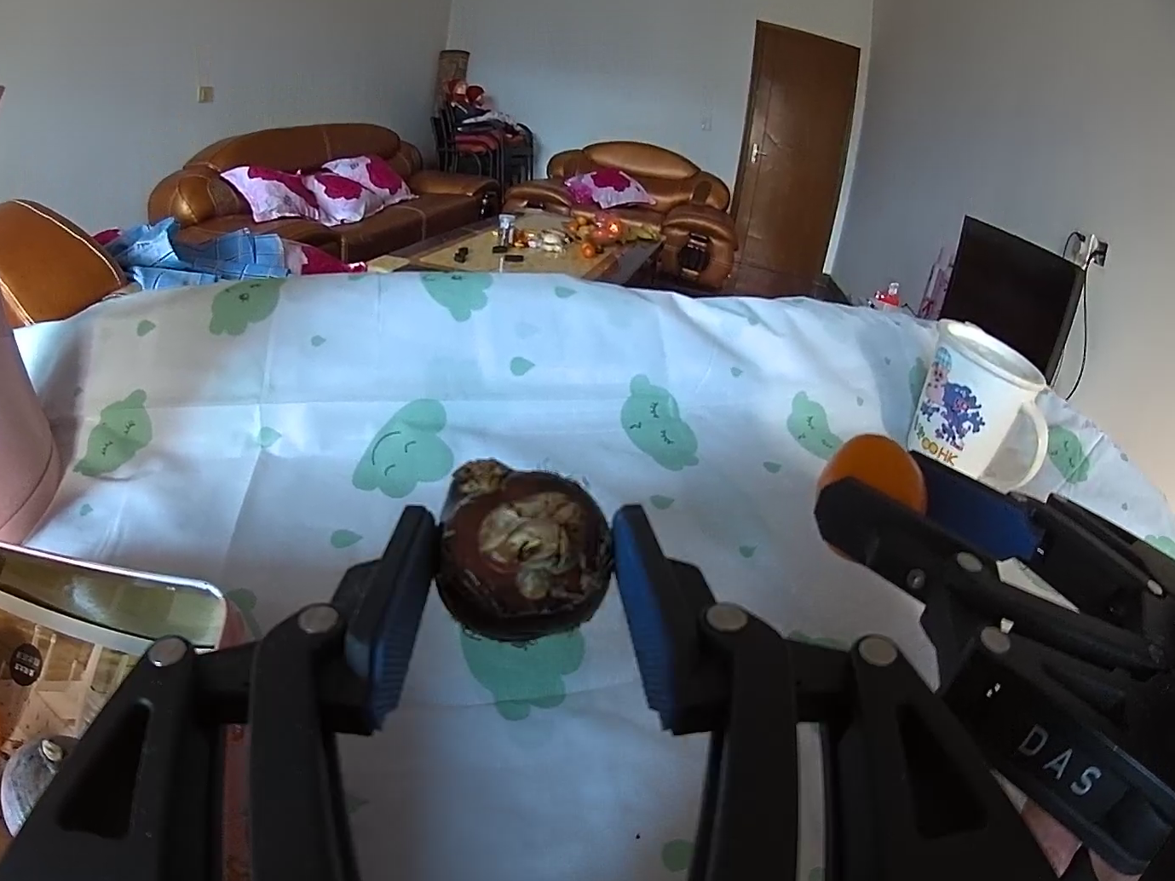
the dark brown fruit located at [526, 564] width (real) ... 4 cm
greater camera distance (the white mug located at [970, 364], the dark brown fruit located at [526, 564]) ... the white mug
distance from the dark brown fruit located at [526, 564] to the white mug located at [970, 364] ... 33 cm
